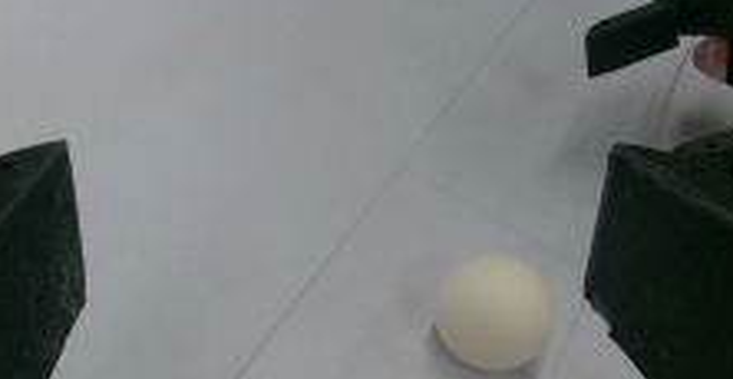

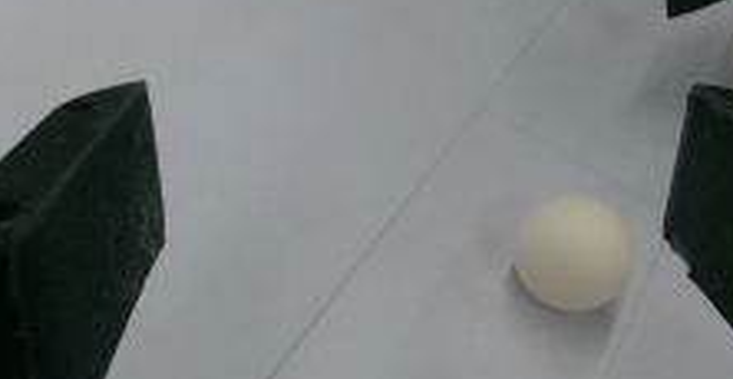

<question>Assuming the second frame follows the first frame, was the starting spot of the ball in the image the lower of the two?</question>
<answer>yes</answer>
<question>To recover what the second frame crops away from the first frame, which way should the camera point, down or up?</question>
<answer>up</answer>
